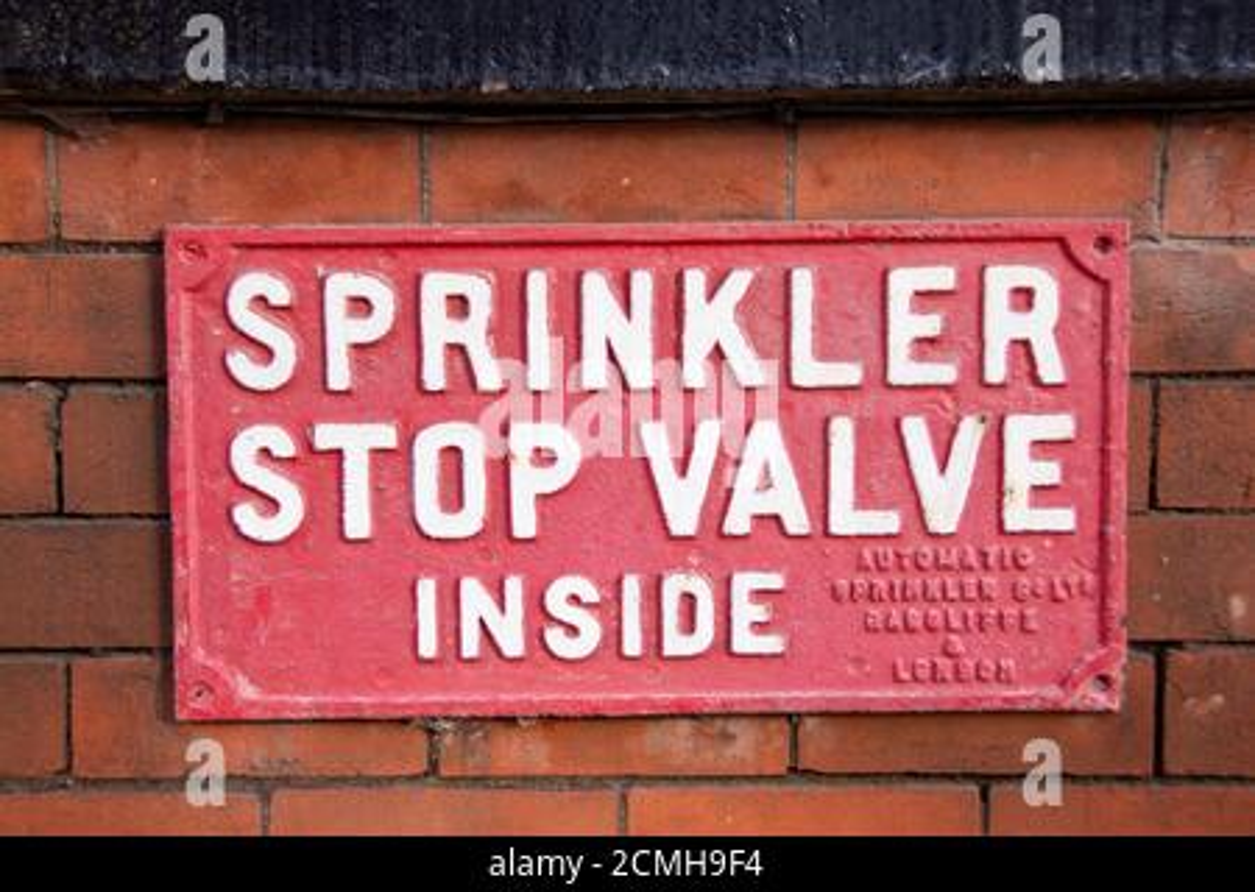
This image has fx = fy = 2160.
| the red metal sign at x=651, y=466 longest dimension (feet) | 2 |
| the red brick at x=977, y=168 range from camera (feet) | 4 |
